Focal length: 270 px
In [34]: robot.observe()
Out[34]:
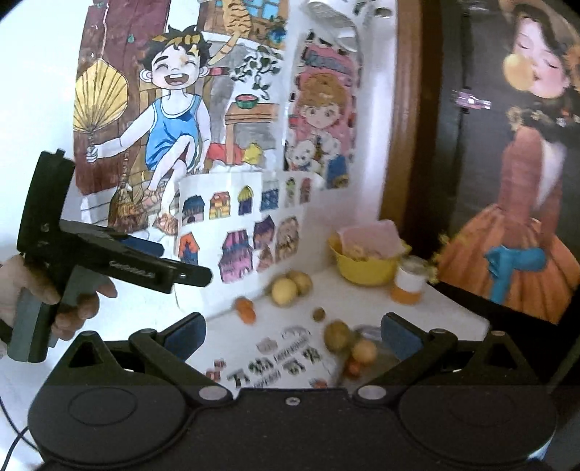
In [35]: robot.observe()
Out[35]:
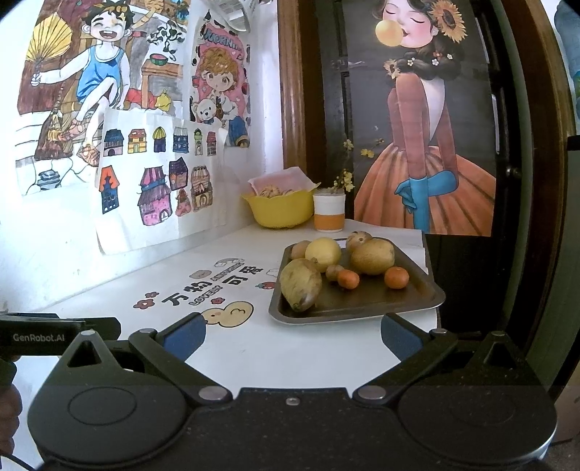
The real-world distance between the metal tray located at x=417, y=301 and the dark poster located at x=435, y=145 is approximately 91.4 centimetres.
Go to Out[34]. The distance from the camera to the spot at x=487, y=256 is 77.6 centimetres.
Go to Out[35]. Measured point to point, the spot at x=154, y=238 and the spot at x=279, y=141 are 63.1 centimetres apart.
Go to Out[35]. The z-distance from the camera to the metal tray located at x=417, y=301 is 31.6 centimetres.
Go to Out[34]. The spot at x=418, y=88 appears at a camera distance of 59.0 centimetres.
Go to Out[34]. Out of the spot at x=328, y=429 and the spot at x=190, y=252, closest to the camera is the spot at x=328, y=429.
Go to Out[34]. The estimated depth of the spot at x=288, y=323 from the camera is 56.1 centimetres.
